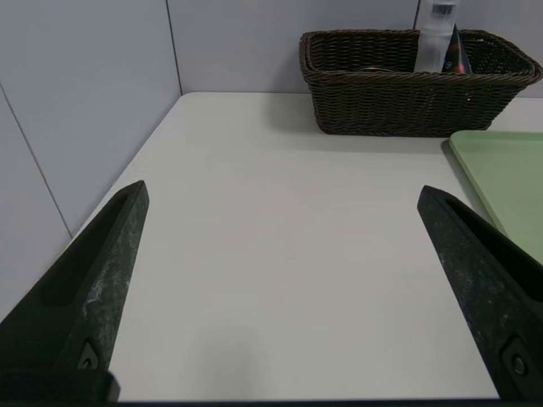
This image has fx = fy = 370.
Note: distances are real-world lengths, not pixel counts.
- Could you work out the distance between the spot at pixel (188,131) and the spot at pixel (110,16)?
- A string stretched from the spot at pixel (188,131) to the spot at pixel (110,16) would measure 0.18m.
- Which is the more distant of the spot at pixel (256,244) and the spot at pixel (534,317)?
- Between the spot at pixel (256,244) and the spot at pixel (534,317), the object deeper in the scene is the spot at pixel (256,244).
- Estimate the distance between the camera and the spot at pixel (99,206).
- The camera depth at the spot at pixel (99,206) is 0.41m.
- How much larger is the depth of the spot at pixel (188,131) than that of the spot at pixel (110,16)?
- Depth-wise, the spot at pixel (188,131) exceeds the spot at pixel (110,16) by 0.13m.
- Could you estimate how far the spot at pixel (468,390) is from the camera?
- Seen from the camera, the spot at pixel (468,390) lies at a depth of 0.24m.
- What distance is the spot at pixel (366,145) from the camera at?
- As far as I can tell, the spot at pixel (366,145) is 0.51m from the camera.
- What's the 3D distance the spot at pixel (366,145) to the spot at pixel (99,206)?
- The distance from the spot at pixel (366,145) to the spot at pixel (99,206) is 0.35m.
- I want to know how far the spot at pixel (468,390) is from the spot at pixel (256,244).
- The Euclidean distance from the spot at pixel (468,390) to the spot at pixel (256,244) measures 0.20m.
